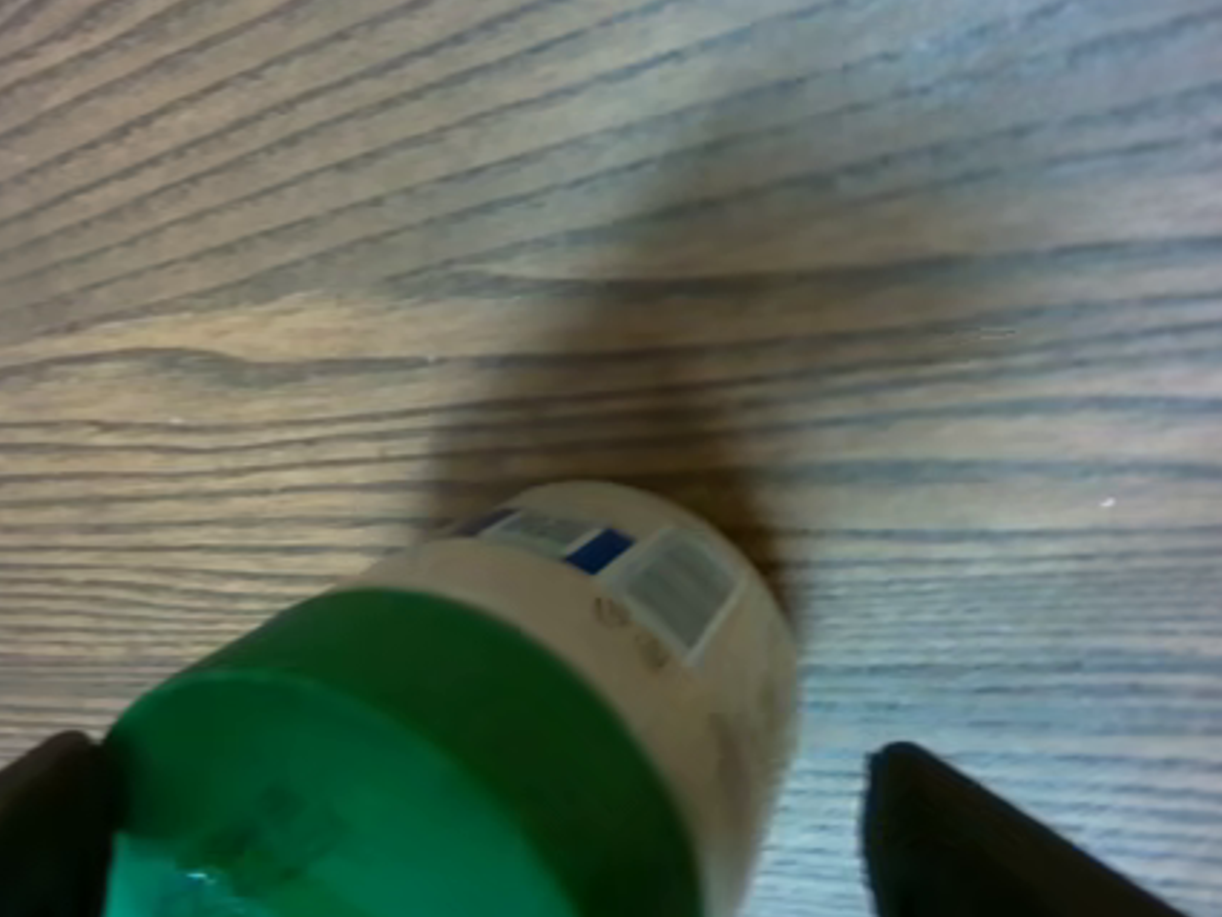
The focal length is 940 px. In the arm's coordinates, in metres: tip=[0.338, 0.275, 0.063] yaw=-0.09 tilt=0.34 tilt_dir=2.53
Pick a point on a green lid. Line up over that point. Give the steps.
Green lid: pixel (401, 809)
Spot straight below the gripper: (510, 785)
Gap right in the image ≈ -0.004 m
Gap up in the image ≈ 0.008 m, after correcting for the viewing angle (in raw pixels, the point is below the landing spot)
Image right, in the arm's axes = (cos(yaw), sin(yaw)) = (cos(-0.09), sin(-0.09)) = (0.996, -0.090)
Image up, in the arm's axes = (-sin(yaw), cos(yaw)) = (0.090, 0.996)
Move = gap right × image right + gap up × image up = -0.004 × (0.996, -0.090) + 0.008 × (0.090, 0.996) = (-0.003, 0.008) m
New position = tip + move = (0.338, 0.275) + (-0.003, 0.008) = (0.335, 0.283) m
Distance to move = √((-0.003)² + 0.008²) = 0.009 m
Already lined up (within 0.02 m)? 0.009 < 0.02, so yes
